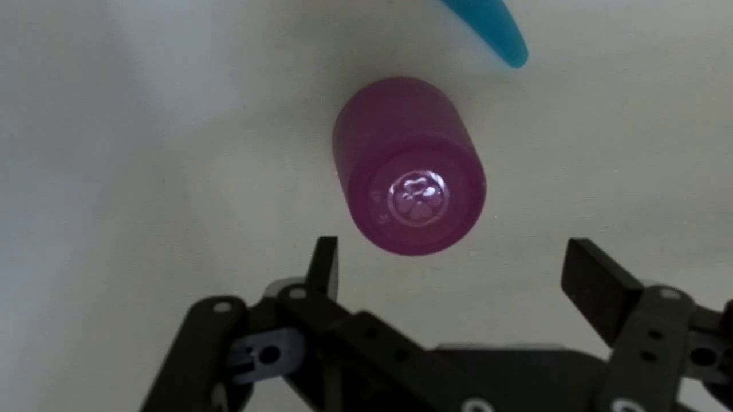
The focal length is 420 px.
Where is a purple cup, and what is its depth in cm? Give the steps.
Position in the image: (408, 163)
Endpoints: (343, 189), (472, 143)
Size in pixels = sqrt((472 - 343)^2 + (189 - 143)^2) = 137 px
Actual size ≈ 5.2 cm
Depth = focal length * actual size / size in pixels = 420 * 5.2 / 137 = 15.9 cm
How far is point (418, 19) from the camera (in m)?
0.22
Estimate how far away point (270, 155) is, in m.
0.25
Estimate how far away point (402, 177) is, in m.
0.16
